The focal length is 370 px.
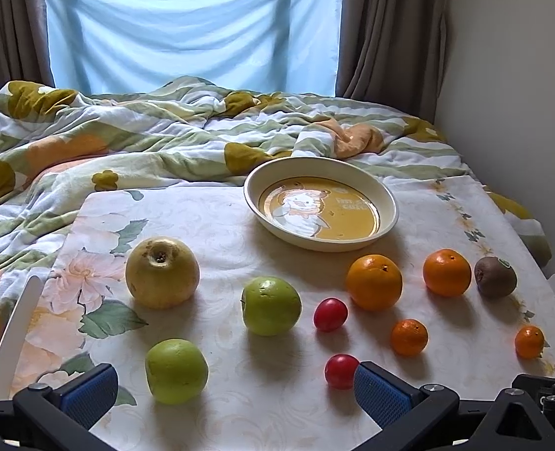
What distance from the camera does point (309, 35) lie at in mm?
1499

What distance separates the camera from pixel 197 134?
3.136ft

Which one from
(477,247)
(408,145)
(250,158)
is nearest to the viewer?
(477,247)

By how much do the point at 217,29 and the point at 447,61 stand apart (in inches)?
37.93

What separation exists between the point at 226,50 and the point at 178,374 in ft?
5.03

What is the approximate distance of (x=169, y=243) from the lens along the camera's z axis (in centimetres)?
32.8

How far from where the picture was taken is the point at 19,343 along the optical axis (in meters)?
0.27

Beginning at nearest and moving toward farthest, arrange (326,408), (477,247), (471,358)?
(326,408)
(471,358)
(477,247)

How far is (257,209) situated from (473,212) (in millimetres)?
352

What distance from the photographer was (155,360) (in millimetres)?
244

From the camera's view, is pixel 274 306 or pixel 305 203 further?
pixel 305 203

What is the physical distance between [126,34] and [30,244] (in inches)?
44.56

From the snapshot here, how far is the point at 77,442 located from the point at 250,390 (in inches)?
9.39

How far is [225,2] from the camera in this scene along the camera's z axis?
1.36m

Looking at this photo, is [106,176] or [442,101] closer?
[106,176]

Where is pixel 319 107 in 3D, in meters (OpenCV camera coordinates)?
(0.158, -0.434, 1.303)

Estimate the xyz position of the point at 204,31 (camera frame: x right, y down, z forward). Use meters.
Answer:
(-0.287, -0.853, 1.420)

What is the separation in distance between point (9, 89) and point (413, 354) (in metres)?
1.29

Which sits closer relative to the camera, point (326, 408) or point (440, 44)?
point (326, 408)

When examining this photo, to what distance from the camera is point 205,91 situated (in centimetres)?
126.2

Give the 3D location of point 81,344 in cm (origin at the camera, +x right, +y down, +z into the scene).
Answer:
(-18.0, 10.6, 29.3)

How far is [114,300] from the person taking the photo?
33.8cm

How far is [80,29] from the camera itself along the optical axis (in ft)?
4.23
